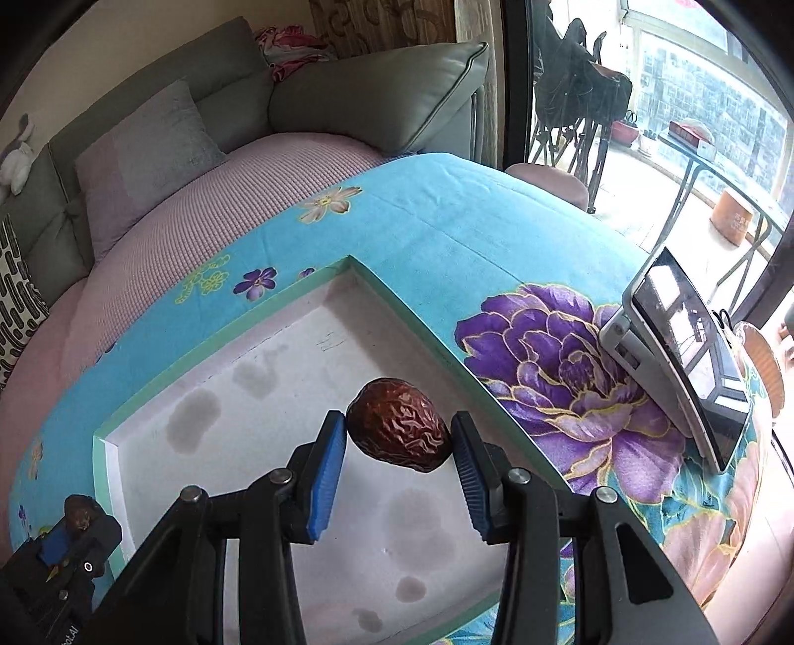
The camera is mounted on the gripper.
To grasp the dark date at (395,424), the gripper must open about 4.2 centimeters.
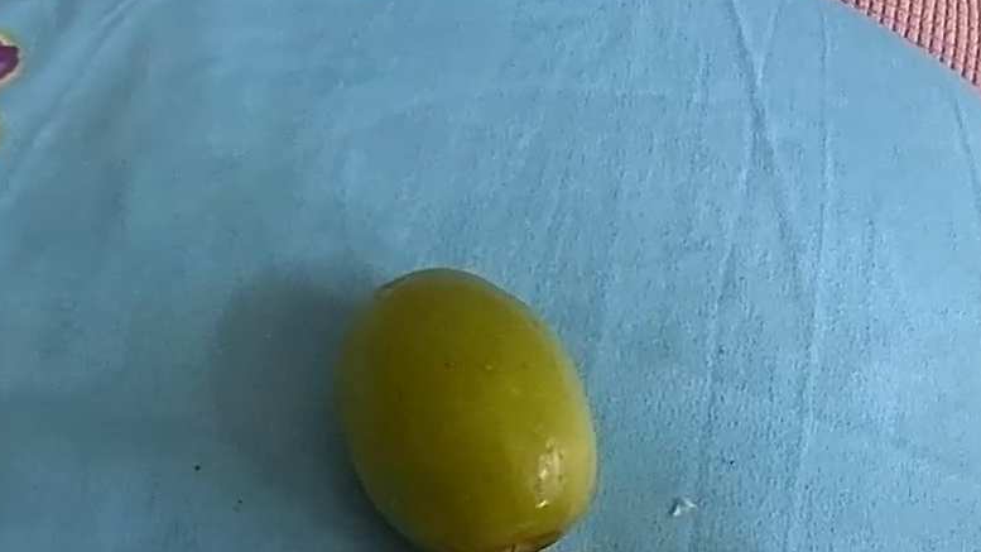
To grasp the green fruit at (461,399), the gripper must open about 3.8 centimeters.
